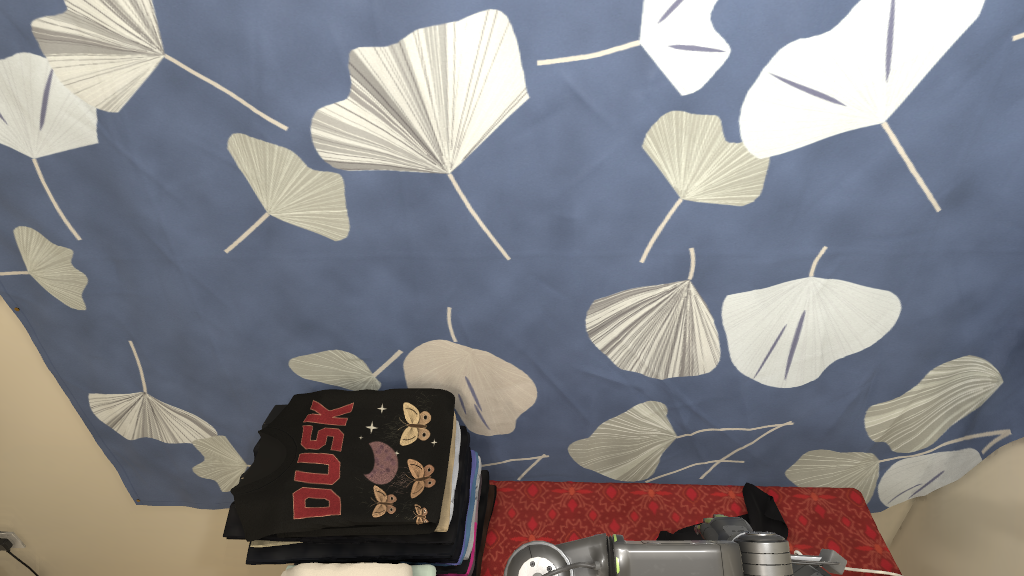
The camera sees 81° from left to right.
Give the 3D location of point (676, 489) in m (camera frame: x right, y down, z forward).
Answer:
(0.412, 0.505, 1.493)

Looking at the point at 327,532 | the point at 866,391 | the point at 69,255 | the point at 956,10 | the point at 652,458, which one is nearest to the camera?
the point at 956,10

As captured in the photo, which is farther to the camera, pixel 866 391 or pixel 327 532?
pixel 866 391

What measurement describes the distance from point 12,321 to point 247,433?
0.594 metres

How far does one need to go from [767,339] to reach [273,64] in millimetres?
1109

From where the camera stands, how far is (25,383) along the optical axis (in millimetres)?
1531

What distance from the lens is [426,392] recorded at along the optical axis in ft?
4.475

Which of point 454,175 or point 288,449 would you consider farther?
point 288,449

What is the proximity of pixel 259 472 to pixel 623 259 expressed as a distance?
0.871 metres

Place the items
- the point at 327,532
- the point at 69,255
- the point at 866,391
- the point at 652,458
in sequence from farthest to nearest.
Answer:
the point at 652,458, the point at 866,391, the point at 69,255, the point at 327,532

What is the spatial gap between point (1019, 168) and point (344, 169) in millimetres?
1203

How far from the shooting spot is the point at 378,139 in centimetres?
108.5

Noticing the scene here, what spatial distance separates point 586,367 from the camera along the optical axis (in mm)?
1360

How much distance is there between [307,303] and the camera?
1.303m

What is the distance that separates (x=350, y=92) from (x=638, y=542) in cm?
84.9

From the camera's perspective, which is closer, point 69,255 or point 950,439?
point 69,255

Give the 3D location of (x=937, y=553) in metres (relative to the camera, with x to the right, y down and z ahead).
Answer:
(1.076, 0.671, 1.507)

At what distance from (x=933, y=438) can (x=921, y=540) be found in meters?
0.342

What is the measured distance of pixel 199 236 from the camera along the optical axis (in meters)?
1.228

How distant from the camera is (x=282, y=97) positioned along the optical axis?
3.408 ft

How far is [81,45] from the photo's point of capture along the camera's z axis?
101.5 cm

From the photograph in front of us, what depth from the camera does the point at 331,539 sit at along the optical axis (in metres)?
1.152

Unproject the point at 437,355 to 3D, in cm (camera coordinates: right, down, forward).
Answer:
(-17.2, 15.6, 137.9)
